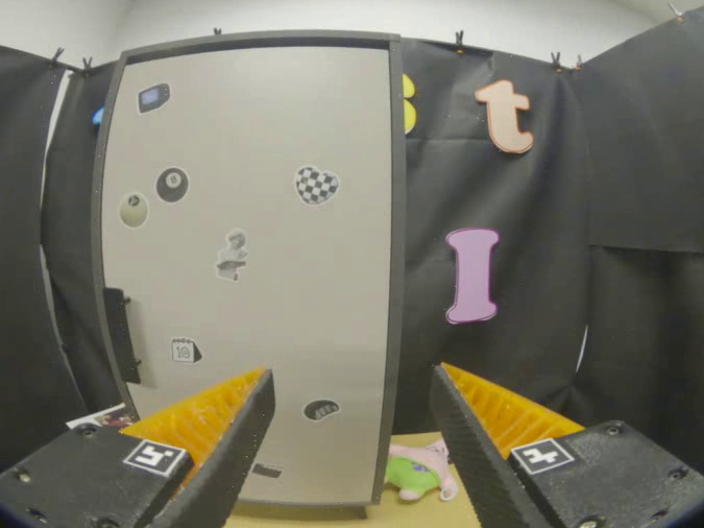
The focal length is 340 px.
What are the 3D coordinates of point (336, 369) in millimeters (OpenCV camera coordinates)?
(-19, 149, 401)

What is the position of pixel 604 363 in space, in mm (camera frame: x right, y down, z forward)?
(765, 356, 786)

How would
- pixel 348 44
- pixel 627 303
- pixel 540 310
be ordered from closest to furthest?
pixel 348 44, pixel 627 303, pixel 540 310

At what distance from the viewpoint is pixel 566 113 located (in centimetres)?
86.5

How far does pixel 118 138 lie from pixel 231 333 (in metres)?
0.324

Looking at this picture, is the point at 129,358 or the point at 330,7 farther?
the point at 330,7

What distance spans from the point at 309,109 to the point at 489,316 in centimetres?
97.7

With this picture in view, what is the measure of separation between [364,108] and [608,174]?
2.757 ft

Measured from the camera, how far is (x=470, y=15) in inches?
40.26

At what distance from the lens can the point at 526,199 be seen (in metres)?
0.976

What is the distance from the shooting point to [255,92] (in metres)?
0.345

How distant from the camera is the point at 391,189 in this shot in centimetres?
37.0

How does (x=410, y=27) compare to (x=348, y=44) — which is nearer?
(x=348, y=44)

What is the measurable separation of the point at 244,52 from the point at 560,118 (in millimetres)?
1036

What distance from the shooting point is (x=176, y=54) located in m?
0.326

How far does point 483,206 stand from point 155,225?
941mm

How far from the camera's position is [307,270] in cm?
37.9

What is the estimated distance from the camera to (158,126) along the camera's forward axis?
1.118 ft

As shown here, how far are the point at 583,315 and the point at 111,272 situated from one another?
3.888 ft

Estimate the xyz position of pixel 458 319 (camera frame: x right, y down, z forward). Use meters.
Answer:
(0.346, 0.210, 1.064)

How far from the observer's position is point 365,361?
401 mm

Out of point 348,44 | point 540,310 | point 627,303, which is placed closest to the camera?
point 348,44

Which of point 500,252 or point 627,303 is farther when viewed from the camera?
point 500,252
